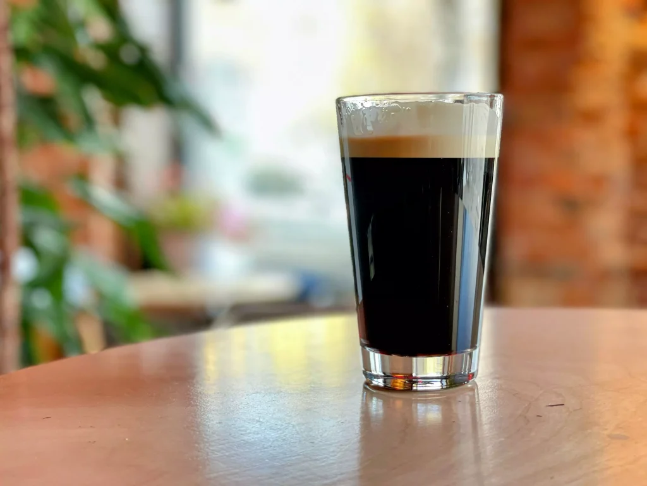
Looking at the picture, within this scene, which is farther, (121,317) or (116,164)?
(116,164)

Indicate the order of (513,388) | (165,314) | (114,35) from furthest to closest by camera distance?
(165,314) > (114,35) > (513,388)

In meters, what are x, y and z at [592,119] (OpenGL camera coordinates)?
(0.75, 0.35, -2.29)

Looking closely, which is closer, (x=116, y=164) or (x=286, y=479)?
(x=286, y=479)

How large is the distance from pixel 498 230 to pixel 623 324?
1.66 m

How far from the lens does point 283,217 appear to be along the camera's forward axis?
3.66 metres

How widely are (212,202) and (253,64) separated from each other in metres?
0.63

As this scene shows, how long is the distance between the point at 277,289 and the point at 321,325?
2439 millimetres

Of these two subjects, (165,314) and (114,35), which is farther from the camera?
(165,314)

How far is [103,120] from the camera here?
285 cm

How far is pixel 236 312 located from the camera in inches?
114

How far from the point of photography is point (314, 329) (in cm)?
77

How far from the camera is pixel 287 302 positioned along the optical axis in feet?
10.7

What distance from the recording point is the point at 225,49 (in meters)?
3.63

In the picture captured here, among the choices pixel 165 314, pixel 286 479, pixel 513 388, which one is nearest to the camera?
pixel 286 479

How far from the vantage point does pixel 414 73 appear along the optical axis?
3.30 m

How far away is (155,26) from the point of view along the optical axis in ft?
12.0

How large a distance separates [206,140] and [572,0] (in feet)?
6.36

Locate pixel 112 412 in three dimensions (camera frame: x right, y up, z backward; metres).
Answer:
(-0.12, -0.10, -0.47)

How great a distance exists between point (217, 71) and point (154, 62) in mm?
2396

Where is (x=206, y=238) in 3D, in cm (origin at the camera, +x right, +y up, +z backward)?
(-51, 2, -355)

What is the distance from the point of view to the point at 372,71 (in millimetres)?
3426

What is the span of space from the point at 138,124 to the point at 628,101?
2220 millimetres
